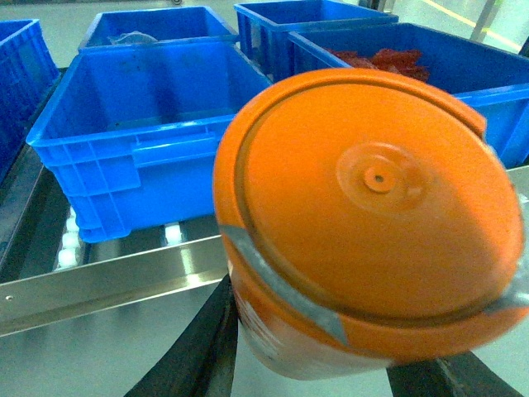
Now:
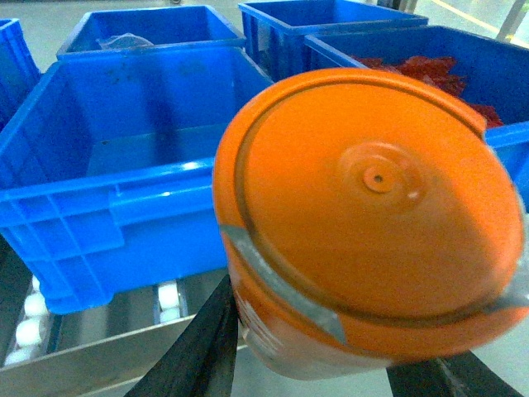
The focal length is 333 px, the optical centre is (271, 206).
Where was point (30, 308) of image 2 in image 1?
[66, 241]
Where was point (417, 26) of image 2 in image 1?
[389, 23]
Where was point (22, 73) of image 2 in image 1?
[43, 67]
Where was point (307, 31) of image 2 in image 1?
[290, 28]
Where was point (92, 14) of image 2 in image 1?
[103, 15]
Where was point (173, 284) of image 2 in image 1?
[177, 225]
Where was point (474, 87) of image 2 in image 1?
[436, 76]
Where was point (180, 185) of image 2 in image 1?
[185, 138]
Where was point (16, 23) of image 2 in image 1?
[37, 23]
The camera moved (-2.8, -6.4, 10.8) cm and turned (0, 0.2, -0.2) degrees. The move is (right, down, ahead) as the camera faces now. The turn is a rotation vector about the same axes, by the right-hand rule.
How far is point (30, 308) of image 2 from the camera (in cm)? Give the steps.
Same point in image 1: (66, 241)
Lens distortion: small
With the camera's turn undone = (66, 241) rotated by (0, -0.2, 0.2) degrees = (64, 240)
Parallax in y = 240 - 308 = -68 px
Pixels from centre = 240 - 206 = 34 px
Depth = (focal length * move down - pixels from centre * move ahead) / parallax = (333 * (-6.4) - 34 * 10.8) / (-68) = (-2131.2 - 367.2) / (-68) = -2498.4 / (-68) = 36.7 cm
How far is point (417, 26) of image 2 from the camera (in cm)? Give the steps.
Same point in image 1: (389, 23)
Lens distortion: small
With the camera's turn undone = (389, 23) rotated by (0, -0.2, 0.2) degrees = (388, 24)
Parallax in x = 388 - 417 = -29 px
Pixels from centre = 388 - 271 = 117 px
Depth = (focal length * move right - pixels from centre * move ahead) / parallax = (333 * (-2.8) - 117 * 10.8) / (-29) = (-932.4 - 1263.6) / (-29) = -2196 / (-29) = 75.7 cm
